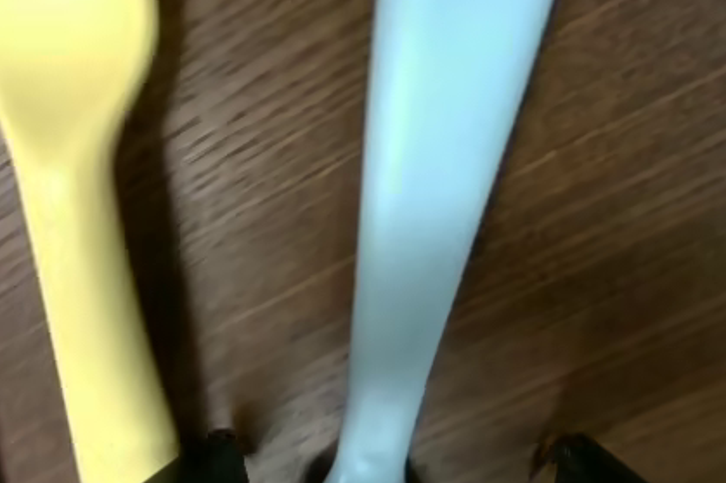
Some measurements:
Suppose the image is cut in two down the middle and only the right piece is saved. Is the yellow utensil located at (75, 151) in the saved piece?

No.

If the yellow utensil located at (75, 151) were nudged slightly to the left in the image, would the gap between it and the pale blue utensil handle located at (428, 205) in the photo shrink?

No.

